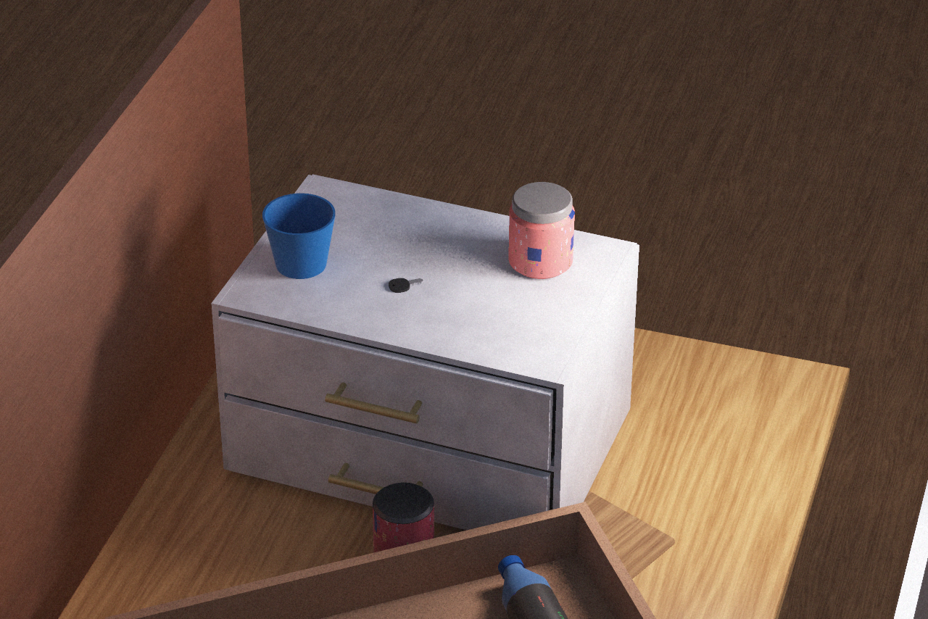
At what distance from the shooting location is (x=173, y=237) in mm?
3230

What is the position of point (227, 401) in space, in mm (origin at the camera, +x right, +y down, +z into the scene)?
(-297, 116, 3080)

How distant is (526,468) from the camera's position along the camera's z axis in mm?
2977

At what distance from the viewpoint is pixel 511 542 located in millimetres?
2983

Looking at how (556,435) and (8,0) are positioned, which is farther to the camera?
(8,0)

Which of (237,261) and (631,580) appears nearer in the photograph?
(631,580)

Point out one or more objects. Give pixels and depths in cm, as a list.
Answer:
- bottle (527,592): 289.8 cm
- jar (541,230): 299.9 cm

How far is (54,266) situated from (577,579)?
28.99 inches

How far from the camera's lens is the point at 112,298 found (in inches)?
120.53

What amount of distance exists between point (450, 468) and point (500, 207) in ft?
6.37

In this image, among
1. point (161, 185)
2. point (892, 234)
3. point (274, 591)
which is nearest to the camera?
point (274, 591)

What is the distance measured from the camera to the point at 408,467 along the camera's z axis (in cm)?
303.3

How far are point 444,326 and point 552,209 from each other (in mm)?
195

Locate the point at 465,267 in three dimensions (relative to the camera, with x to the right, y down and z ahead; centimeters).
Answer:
(0.2, -5.2, 306.9)

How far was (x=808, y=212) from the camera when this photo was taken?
192.86 inches

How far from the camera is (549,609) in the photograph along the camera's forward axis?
287.4 centimetres

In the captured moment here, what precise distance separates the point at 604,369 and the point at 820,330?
5.235 feet

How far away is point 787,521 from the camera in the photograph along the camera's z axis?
3.09 metres
